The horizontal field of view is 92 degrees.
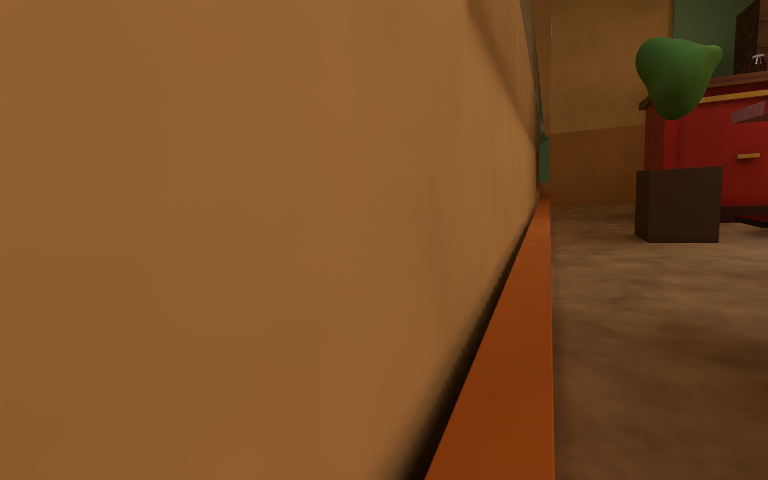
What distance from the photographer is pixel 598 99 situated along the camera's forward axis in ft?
18.155

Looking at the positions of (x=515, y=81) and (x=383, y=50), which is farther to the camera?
(x=515, y=81)

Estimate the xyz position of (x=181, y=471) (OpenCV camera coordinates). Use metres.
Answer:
(-0.082, 0.094, 0.151)

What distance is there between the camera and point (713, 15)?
15.786 feet

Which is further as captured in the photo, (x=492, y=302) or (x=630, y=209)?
(x=630, y=209)

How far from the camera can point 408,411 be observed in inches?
15.53

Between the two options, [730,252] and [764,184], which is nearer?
[730,252]

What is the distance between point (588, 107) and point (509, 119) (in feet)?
16.966

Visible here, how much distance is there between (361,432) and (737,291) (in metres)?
1.649

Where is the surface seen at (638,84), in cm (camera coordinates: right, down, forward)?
(361.8, -221.0, 531.5)

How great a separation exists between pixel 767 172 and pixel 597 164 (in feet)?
8.963

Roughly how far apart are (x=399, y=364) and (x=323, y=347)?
0.146 meters

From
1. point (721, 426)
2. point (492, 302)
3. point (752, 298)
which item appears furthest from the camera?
point (752, 298)

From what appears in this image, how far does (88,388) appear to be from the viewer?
0.396ft

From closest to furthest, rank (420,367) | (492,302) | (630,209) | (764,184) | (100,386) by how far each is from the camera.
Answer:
1. (100,386)
2. (420,367)
3. (492,302)
4. (764,184)
5. (630,209)

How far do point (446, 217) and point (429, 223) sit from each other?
8.5cm

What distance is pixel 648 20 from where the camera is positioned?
5.164 meters

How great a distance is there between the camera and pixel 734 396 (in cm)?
72.7

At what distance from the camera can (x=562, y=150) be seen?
5.663 m

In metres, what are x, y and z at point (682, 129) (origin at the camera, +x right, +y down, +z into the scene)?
(2.408, -0.891, 3.017)

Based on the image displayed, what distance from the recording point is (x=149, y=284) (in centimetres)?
13.9

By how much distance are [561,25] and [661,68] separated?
4.076 meters

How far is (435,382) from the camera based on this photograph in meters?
0.488
